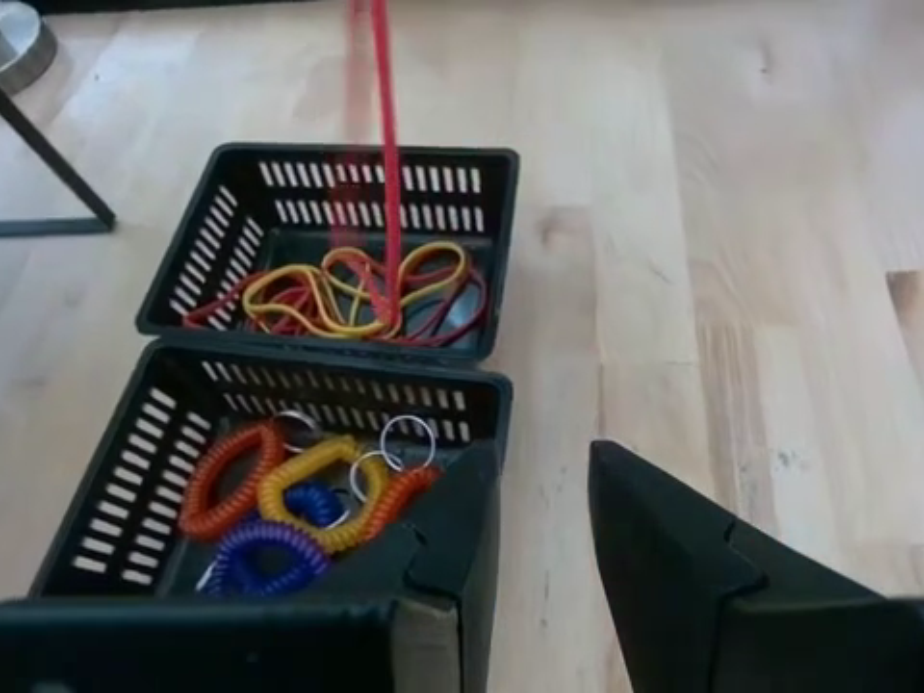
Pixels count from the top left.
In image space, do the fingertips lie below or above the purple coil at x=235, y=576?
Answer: above
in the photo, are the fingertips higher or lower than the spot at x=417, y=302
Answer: lower
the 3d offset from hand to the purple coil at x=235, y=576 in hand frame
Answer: 4 in to the left / 4 in down / 4 in forward
